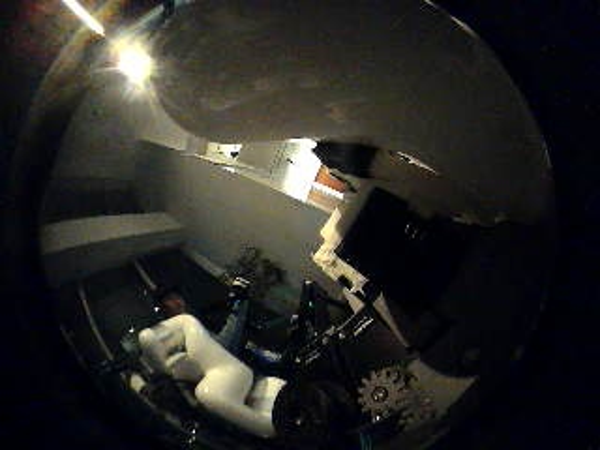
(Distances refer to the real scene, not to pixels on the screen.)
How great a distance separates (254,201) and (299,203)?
688 mm

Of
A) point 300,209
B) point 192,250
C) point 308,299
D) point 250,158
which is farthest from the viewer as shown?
point 250,158

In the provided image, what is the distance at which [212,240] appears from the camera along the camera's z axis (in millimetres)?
2376

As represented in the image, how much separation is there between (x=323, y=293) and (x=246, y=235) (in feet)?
5.18

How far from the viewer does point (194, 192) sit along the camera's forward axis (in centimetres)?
226.9

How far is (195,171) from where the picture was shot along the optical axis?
218.6 centimetres

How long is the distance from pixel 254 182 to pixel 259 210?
42.9 centimetres

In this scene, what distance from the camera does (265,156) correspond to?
400.7 cm

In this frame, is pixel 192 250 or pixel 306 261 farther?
pixel 192 250

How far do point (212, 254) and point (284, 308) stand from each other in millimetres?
1685

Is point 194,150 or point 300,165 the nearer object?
point 194,150

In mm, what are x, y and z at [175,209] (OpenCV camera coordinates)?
(-2651, -270, 2450)

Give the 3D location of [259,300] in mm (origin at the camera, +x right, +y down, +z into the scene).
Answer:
(-715, 1489, 2394)

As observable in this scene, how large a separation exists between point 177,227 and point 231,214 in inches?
52.28

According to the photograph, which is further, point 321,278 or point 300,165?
point 300,165

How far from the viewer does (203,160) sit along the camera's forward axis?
2.12 m

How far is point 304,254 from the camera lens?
2074mm

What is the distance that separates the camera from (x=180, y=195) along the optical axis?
2352mm

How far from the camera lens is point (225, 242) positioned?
91.34 inches

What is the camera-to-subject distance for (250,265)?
87.54 inches

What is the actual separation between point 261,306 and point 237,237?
1.41m

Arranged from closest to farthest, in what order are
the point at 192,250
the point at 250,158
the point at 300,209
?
the point at 300,209, the point at 192,250, the point at 250,158

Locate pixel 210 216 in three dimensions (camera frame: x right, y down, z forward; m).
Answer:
(-1.550, -0.089, 2.286)
